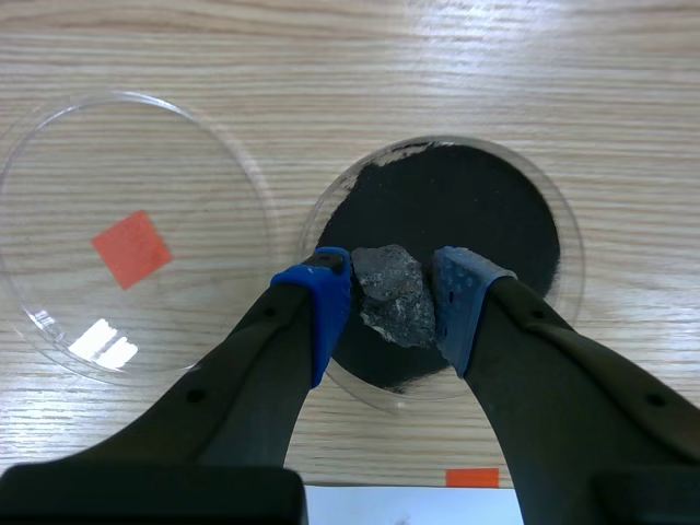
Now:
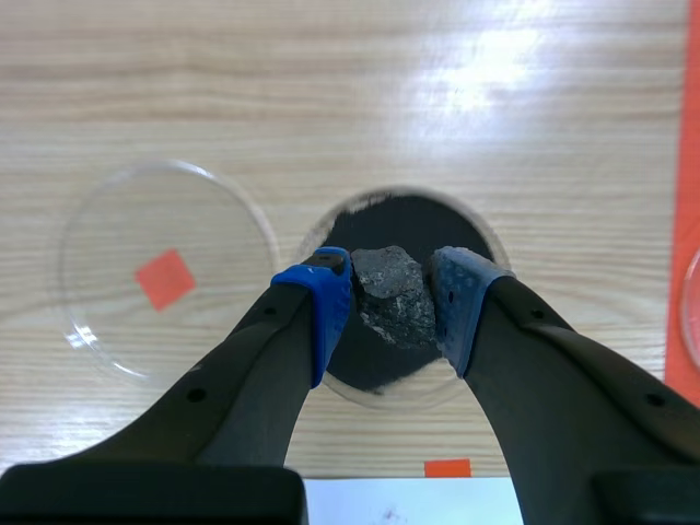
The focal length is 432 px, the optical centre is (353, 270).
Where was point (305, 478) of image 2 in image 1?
[309, 482]
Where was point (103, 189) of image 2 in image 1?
[43, 128]
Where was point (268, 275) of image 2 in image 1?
[264, 247]
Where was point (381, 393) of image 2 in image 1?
[402, 391]
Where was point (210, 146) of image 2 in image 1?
[186, 72]
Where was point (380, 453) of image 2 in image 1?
[395, 459]
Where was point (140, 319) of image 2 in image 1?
[103, 299]
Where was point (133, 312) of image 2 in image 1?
[94, 289]
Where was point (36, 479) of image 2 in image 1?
on the gripper
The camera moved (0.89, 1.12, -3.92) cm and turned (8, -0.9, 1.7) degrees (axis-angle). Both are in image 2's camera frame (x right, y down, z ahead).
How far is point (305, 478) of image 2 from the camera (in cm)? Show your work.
Match in image 1: (309, 482)
Lens distortion: small
With the camera's turn undone = (309, 482) rotated by (-8, 0.9, -1.7) degrees = (320, 564)
Disparity in y = 564 − 478 = 86 px
Pixels from centre = 564 − 270 = 294 px
Depth = (focal length × move down − pixels from centre × move ahead) ÷ disparity = (432 × 1.12 − 294 × (-3.92)) ÷ 86 = (483.84 − (-1152.48)) ÷ 86 = 1636.32 ÷ 86 = 19.0 cm
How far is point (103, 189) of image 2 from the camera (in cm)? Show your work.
Match in image 1: (43, 128)
Lens distortion: small
With the camera's turn undone = (43, 128) rotated by (-8, 0.9, -1.7) degrees = (60, 202)
Disparity in x = 60 − 103 = -43 px
Pixels from centre = 60 − 353 = -293 px
Depth = (focal length × move right − pixels from centre × move ahead) ÷ disparity = (432 × 0.89 − (-293) × (-3.92)) ÷ (-43) = (384.48 − 1148.56) ÷ (-43) = -764.08 ÷ (-43) = 17.8 cm
